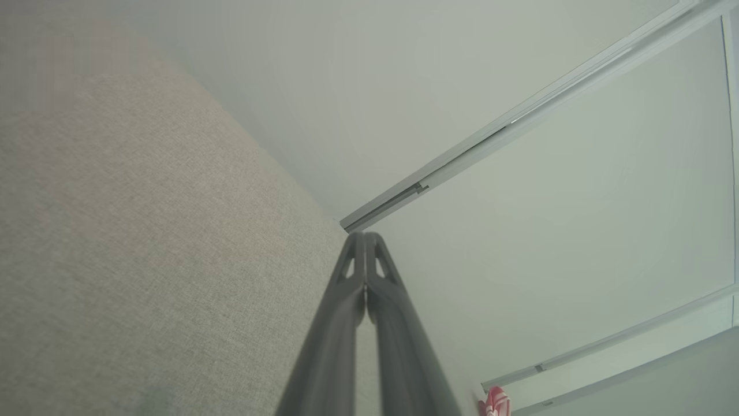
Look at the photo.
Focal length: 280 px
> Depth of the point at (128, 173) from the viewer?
19.1 cm
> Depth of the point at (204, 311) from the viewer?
18.3 cm
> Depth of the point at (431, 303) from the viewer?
95.8 cm
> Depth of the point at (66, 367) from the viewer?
11.6 cm
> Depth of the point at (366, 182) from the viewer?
73.2 cm
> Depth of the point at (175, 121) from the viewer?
26.4 cm
